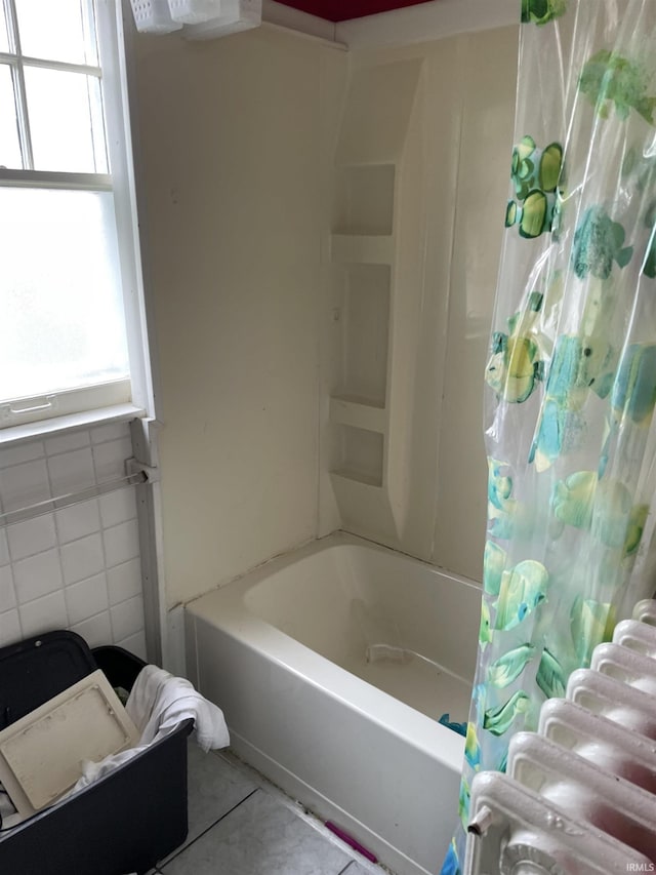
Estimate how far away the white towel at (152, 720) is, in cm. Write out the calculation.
Opposite edges: (72, 788), (230, 741)
True span ≈ 38.1 cm
Apparent span = √((230 − 72)² + (788 − 741)²) = 165 px
Focal length ≈ 670 px
Distance from the camera = focal length × true span / apparent span = 670 × 38.1 / 165 = 154.7 cm
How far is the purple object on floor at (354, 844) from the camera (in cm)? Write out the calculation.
Opposite edges: (325, 821), (378, 863)
True span ≈ 15.9 cm
Apparent span = √((378 − 325)² + (863 − 821)²) = 68 px
Distance from the camera = focal length × true span / apparent span = 670 × 15.9 / 68 = 156.7 cm
